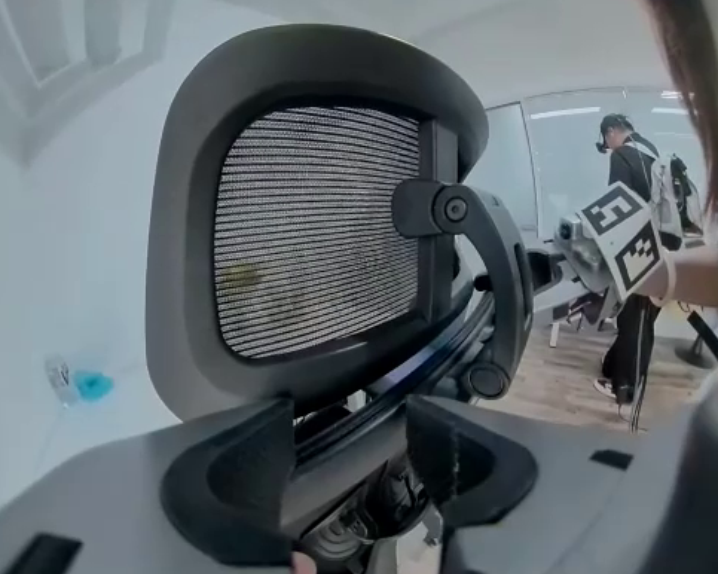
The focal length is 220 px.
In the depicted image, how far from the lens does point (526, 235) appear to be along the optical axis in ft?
6.566

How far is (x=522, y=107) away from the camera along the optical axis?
1.573 metres

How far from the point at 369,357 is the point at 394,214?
7.6 centimetres

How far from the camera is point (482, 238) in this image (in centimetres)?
11.1

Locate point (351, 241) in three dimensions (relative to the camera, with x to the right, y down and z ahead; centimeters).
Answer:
(-0.4, -2.3, 11.0)

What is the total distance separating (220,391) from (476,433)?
102 millimetres

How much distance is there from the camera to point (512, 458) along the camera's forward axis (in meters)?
0.043

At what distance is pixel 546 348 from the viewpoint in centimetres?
160.6

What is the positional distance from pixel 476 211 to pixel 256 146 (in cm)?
11.5

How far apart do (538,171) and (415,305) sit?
102.61 inches

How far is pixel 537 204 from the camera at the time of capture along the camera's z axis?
72.65 inches

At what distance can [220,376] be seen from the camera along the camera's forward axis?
88mm

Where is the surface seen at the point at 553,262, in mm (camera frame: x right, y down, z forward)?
(228, -28, 218)

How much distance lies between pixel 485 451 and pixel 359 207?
109 mm

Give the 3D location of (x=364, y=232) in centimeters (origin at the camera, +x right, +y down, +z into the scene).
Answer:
(0.3, -2.7, 11.2)

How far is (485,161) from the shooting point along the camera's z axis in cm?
201.1

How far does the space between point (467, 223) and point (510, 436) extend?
98 mm

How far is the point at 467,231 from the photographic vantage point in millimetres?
111
